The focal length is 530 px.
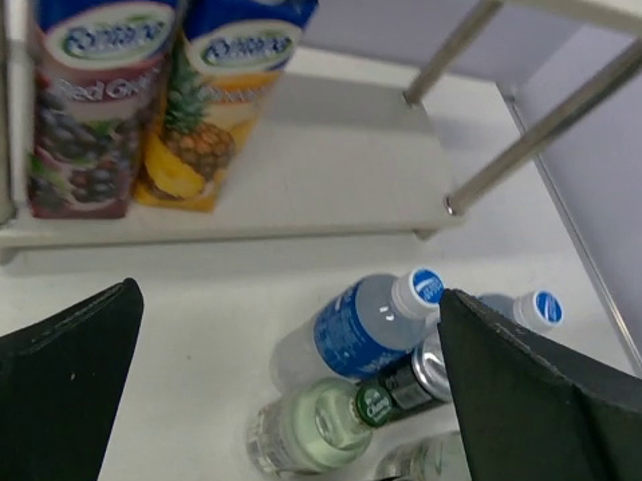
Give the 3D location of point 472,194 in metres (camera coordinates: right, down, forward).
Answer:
(0.166, -0.050, 0.580)

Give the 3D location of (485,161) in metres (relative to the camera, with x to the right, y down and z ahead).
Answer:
(0.248, -0.119, 0.793)

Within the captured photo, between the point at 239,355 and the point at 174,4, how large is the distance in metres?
0.316

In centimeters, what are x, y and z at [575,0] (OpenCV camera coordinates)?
(15.2, -14.4, 31.3)

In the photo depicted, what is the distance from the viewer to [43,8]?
24.2 cm

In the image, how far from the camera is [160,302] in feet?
1.547

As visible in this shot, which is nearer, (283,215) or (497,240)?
(283,215)

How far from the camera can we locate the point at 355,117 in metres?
0.608

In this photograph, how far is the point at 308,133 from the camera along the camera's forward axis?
0.561 m

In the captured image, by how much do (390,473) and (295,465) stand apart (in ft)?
0.427

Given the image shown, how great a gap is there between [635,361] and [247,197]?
612 millimetres

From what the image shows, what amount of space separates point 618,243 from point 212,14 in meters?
0.767

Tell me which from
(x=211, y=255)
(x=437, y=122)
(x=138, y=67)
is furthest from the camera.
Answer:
(x=437, y=122)

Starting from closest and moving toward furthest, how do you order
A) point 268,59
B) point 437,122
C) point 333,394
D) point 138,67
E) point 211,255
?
point 138,67 < point 268,59 < point 333,394 < point 211,255 < point 437,122

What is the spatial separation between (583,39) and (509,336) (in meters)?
0.918

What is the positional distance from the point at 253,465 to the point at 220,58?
328mm

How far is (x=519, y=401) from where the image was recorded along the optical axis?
0.094m

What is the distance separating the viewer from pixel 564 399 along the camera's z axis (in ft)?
0.258

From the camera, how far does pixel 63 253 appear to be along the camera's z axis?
452mm

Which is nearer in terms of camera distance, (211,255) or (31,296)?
(31,296)

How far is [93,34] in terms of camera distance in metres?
0.255

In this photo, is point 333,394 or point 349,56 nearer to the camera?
point 333,394

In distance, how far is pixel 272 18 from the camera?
286 millimetres
